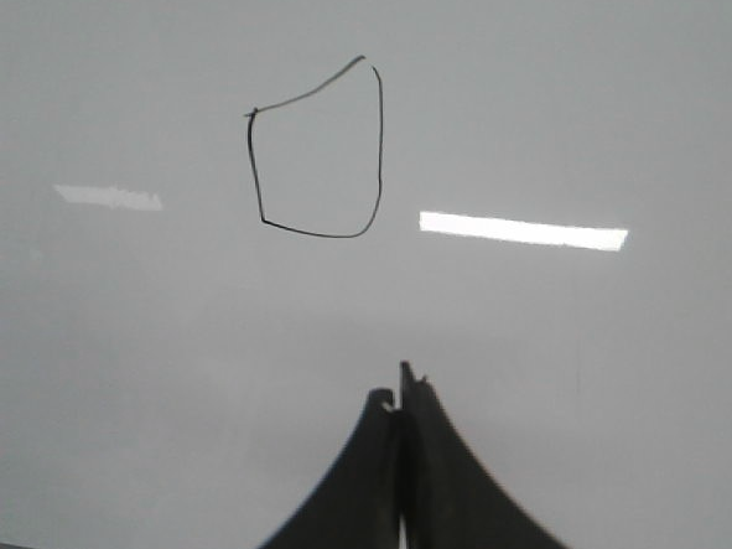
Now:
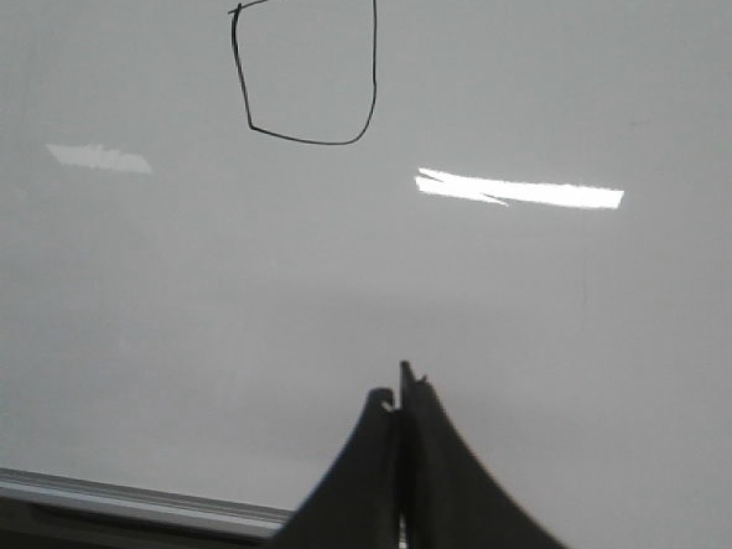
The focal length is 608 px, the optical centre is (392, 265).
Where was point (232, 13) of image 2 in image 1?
[248, 116]
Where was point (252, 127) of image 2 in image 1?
[264, 220]
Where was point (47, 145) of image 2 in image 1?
[72, 236]
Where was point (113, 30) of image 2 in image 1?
[137, 130]
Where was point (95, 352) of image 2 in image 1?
[111, 435]
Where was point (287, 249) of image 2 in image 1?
[296, 337]
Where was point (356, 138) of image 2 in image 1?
[363, 230]
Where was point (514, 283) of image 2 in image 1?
[513, 373]
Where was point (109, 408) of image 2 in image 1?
[122, 490]
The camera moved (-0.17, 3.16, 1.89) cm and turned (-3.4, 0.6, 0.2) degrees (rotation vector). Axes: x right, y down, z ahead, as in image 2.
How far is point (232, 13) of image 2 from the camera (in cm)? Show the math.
Match in image 1: (248, 116)
Lens distortion: small
Without the rotation = (248, 116) rotated by (3.4, -0.6, -0.2) degrees = (238, 77)
Shift in y = 77 - 13 = 64 px
Pixels from centre = 77 - 265 = -188 px
Depth = (focal length * move down - pixels from centre * move ahead) / shift = (608 * 3.16 - (-188) * 1.89) / 64 = (1921.28 - (-355.32)) / 64 = 2276.6 / 64 = 35.6 cm
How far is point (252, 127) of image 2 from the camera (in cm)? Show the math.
Match in image 1: (264, 220)
Lens distortion: small
Without the rotation = (264, 220) rotated by (3.4, -0.6, -0.2) degrees = (256, 184)
Shift in y = 184 - 127 = 57 px
Pixels from centre = 184 - 265 = -81 px
Depth = (focal length * move down - pixels from centre * move ahead) / shift = (608 * 3.16 - (-81) * 1.89) / 57 = (1921.28 - (-153.09)) / 57 = 2074.37 / 57 = 36.4 cm
